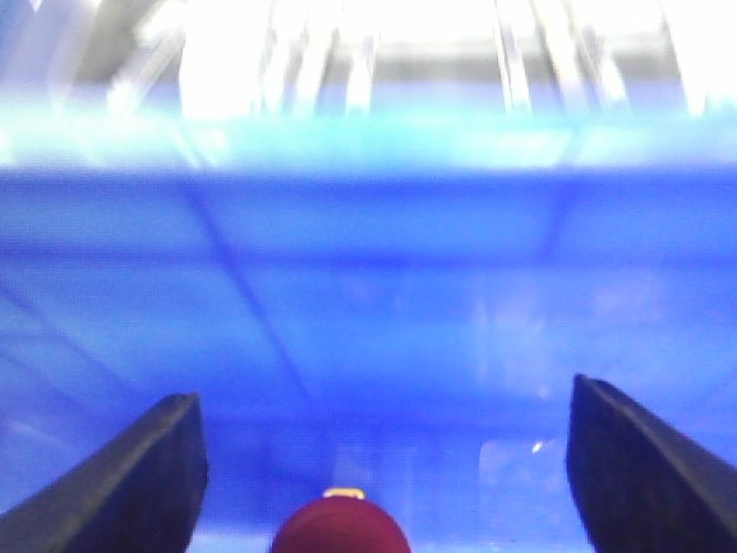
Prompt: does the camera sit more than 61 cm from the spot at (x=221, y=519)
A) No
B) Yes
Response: A

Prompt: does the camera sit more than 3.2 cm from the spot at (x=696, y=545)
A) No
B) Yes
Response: B

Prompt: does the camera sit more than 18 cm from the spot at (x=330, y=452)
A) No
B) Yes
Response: B

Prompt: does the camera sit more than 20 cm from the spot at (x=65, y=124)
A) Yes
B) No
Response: B

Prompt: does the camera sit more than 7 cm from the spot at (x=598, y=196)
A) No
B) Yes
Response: B

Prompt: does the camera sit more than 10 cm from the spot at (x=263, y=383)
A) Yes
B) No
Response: A

